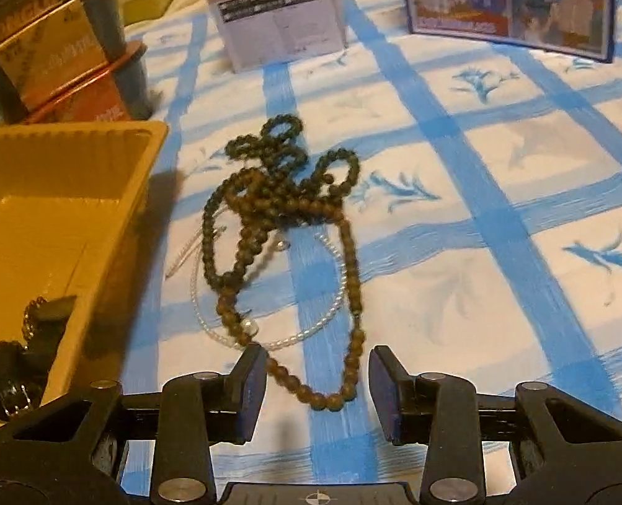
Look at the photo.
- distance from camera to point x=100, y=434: 6.9 cm
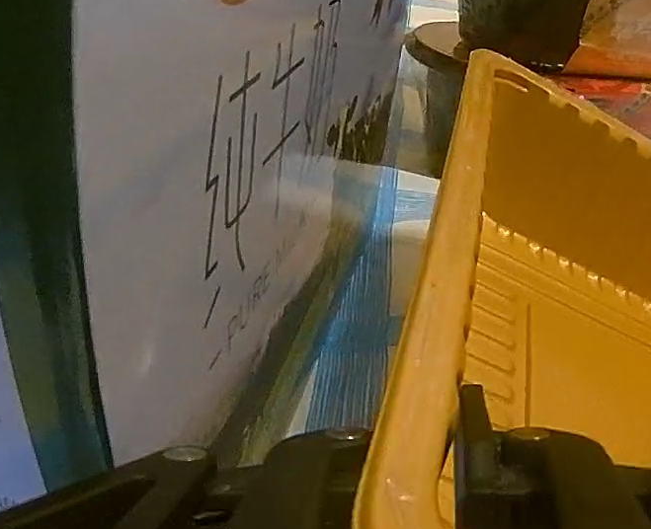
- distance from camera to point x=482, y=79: 28.3 cm
